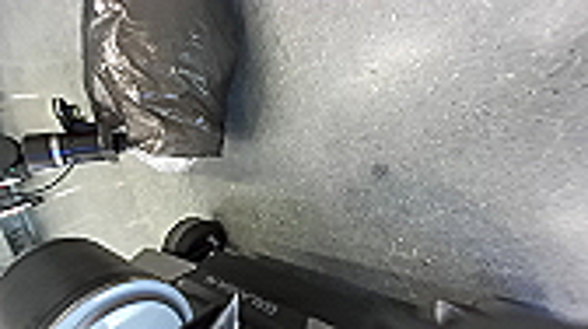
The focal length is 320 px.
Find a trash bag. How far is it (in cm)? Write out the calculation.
Position in the image: (169, 75)
Opposite edges: (85, 78), (225, 78)
Span in the image = 225 − 85 = 140 px
Physical span ≈ 20.1 cm
Distance from the camera = focal length × physical span / span in the image = 320 × 20.1 / 140 = 45.9 cm
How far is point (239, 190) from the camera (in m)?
0.638
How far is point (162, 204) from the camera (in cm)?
89.6
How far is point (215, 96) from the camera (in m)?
0.477
